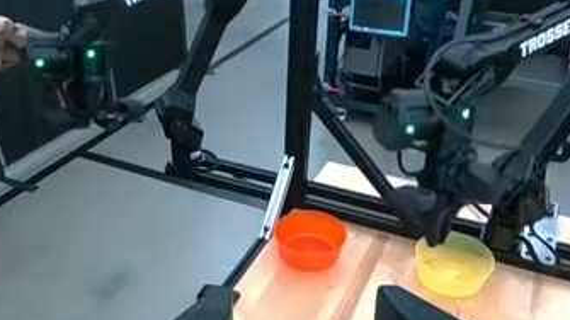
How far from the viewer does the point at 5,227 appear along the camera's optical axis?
2203mm

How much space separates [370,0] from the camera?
268.6 cm

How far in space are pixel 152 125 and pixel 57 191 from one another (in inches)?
29.41

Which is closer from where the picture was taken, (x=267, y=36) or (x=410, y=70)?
(x=410, y=70)

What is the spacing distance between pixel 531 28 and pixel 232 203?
1811 mm

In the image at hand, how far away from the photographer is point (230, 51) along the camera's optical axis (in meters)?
3.938

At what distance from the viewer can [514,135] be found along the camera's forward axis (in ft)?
9.642

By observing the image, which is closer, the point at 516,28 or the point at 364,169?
the point at 516,28

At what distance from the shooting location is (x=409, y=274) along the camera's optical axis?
2.806ft

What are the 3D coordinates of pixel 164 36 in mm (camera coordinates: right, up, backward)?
(-768, 772, -3504)

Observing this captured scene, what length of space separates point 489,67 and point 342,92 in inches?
94.83

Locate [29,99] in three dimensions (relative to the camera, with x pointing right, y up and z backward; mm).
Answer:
(-1245, 294, -2626)

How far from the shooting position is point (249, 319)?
75.8cm

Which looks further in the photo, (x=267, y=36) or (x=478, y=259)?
(x=267, y=36)

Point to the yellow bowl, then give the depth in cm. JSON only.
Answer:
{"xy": [451, 266], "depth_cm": 84.0}

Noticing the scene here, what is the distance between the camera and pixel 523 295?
2.706 ft

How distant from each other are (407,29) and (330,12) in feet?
1.350

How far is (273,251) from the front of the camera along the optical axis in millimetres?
888
